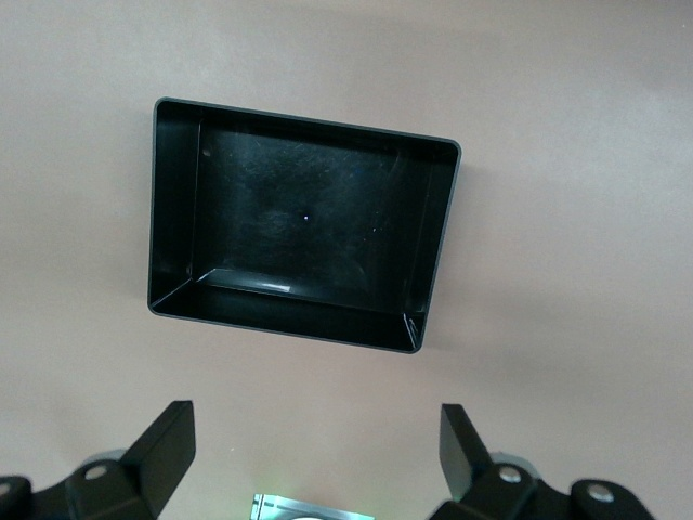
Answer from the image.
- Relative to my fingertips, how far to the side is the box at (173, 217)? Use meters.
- 0.197 m left, approximately.
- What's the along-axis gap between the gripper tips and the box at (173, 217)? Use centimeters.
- 35.2 cm from the fingertips.
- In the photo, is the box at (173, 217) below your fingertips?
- No.
